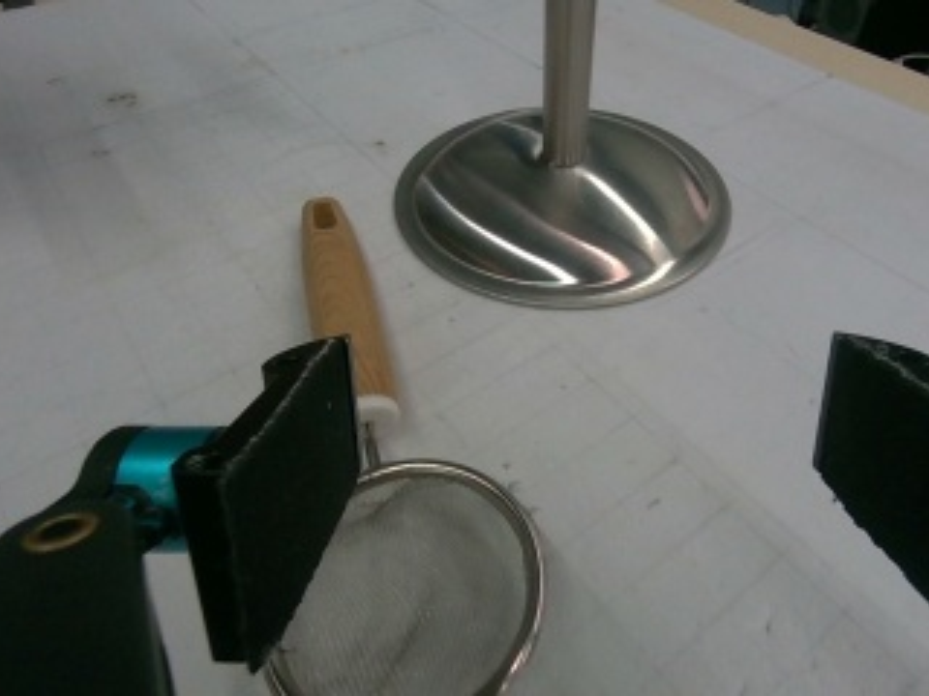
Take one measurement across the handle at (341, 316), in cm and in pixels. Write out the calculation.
True size ≈ 2.2 cm
Endpoints: (310, 324), (375, 308)
Size in pixels = √((375 - 310)² + (324 - 308)²) = 67 px
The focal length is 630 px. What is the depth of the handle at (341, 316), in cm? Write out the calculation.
Depth = focal length · true size / size in pixels = 630 · 2.2 / 67 = 20.7 cm
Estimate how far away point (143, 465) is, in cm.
7.2
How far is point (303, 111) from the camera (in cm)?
33.7
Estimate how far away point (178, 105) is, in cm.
34.2
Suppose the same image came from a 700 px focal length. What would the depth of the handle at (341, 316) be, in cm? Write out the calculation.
Depth = focal length · true size / size in pixels = 700 · 2.2 / 67 = 23.0 cm
